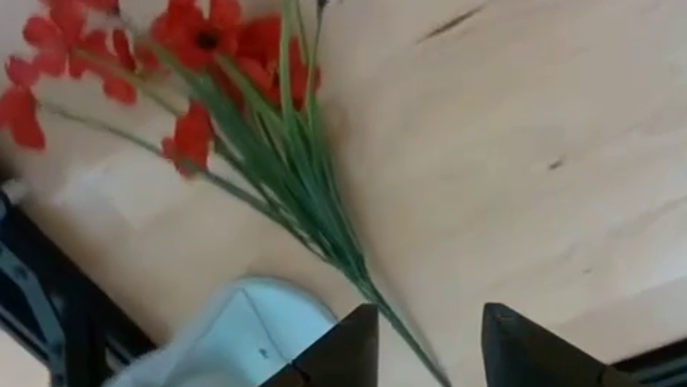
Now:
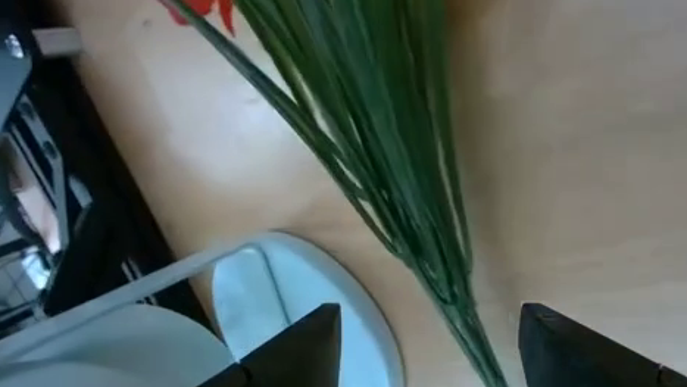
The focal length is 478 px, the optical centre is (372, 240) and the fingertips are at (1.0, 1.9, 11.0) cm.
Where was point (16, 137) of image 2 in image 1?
out of view
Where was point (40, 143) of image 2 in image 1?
[6, 270]
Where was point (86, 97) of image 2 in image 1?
[36, 228]
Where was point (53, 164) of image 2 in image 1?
[24, 284]
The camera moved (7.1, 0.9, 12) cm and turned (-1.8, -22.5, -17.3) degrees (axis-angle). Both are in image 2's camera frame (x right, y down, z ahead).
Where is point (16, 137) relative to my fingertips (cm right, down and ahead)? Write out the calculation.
In image 1: out of view, so can't triangulate
Estimated depth: about 26.0 cm
Right of the camera: about -19.6 cm
Down from the camera: about -5.7 cm
From the fingertips = (right, down, depth) - fingertips = (-19.6, -5.7, 26.0) - (1.0, 1.9, 11.0) = (-20.6, -7.6, 15.0) cm
Between the fingers? no
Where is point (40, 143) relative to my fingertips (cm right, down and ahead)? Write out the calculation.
In image 1: (6, 270)
Lens distortion: small
Corrected for the turn = (6, 270) rotated by (1.8, 22.5, 17.3) degrees = (250, 185)
Shift in x = 250 - 40 = 210 px
Pixels from centre = 250 - 372 = -122 px
Depth = (focal length * move right - pixels from centre * move ahead) / shift = (478 * 7.1 - (-122) * 12) / 210 = (3393.8 - (-1464)) / 210 = 4857.8 / 210 = 23.1 cm
Right of the camera: about -16.2 cm
Down from the camera: about -4.7 cm
From the fingertips = (right, down, depth) - fingertips = (-16.2, -4.7, 23.1) - (1.0, 1.9, 11.0) = (-17.2, -6.6, 12.1) cm
Between the fingers? no
